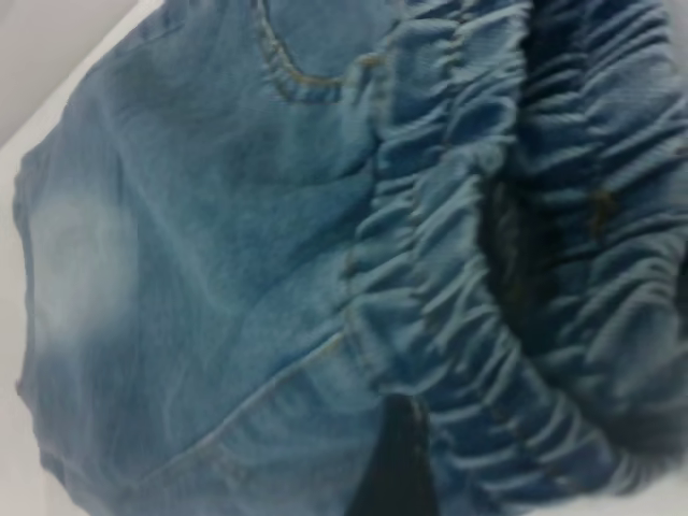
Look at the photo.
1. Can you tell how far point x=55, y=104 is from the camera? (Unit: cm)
About 55.9 cm.
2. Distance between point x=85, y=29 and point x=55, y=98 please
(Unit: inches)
About 3.2 in.
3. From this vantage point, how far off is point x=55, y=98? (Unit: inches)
About 22.0 in.
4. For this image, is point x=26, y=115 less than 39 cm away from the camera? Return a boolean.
False
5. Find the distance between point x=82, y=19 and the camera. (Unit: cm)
About 51.0 cm.
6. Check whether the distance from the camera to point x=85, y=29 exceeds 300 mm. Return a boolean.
True
